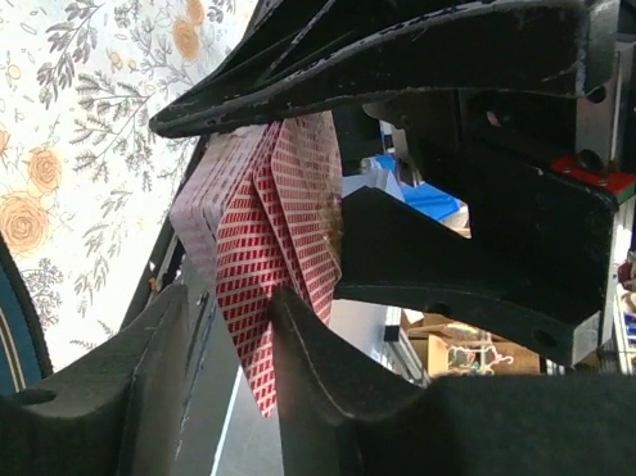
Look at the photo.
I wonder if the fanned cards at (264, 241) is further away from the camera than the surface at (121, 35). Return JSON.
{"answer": false}
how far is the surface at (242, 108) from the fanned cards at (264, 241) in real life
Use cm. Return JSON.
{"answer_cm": 4.0}
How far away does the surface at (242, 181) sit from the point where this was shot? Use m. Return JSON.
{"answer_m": 0.137}
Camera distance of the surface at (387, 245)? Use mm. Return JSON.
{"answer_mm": 207}
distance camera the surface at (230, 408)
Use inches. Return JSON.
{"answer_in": 19.9}
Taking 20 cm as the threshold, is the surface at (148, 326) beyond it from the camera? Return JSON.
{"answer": false}
